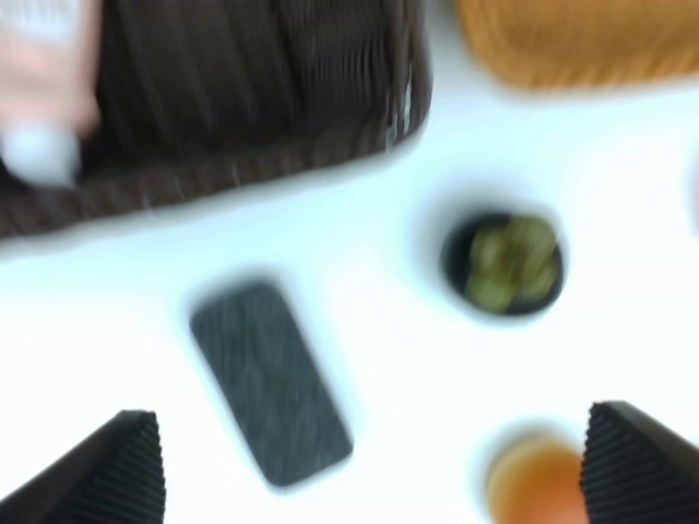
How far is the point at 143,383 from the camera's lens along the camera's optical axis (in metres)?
0.297

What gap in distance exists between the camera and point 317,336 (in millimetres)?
312

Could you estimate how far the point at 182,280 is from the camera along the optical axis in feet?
0.966

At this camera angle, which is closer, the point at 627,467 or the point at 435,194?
the point at 627,467

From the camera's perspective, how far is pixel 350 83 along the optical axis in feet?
0.964

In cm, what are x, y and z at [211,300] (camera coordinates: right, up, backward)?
(-6.5, -1.6, -29.8)

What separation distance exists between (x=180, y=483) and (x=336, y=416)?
0.254 feet

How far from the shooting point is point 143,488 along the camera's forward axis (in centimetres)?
11.1

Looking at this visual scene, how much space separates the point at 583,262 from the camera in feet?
1.107

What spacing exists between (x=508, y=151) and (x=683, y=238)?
4.30 inches

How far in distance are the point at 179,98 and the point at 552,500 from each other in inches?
9.85

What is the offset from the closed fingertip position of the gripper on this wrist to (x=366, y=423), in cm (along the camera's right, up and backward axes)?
(0.2, -4.6, -19.9)

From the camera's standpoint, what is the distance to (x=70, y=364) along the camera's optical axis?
28.9 cm

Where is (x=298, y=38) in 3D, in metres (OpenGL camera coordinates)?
(-0.025, 0.098, -0.288)

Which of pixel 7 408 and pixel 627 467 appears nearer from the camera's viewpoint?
pixel 627 467

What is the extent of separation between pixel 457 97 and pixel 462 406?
5.97 inches

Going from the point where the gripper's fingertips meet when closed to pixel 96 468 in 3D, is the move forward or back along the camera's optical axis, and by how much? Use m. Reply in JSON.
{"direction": "back", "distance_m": 0.028}

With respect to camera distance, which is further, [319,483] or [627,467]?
[319,483]

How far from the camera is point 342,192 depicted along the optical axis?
0.305m

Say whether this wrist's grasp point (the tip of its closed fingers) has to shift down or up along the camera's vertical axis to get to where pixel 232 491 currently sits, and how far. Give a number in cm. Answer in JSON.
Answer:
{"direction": "down", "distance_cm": 7.6}

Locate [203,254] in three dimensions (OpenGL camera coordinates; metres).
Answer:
(-0.068, 0.005, -0.295)

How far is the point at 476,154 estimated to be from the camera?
0.317m

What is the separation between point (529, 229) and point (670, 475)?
202mm

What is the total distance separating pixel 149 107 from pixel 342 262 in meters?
0.107

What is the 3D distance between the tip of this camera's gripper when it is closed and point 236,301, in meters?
0.186
